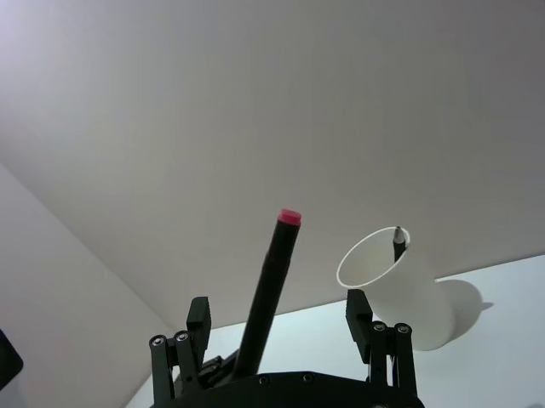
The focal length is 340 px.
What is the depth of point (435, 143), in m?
0.335
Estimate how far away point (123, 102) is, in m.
0.500
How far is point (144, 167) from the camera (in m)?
0.567
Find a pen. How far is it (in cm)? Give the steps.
Pixel: (267, 289)
Edge pixels: (254, 293), (278, 300)
Apparent size = √((278 − 254)² + (300 − 293)²) = 25 px
Physical size ≈ 1.1 cm
Distance from the camera = focal length × physical size ÷ apparent size = 340 × 1.1 ÷ 25 = 15.0 cm
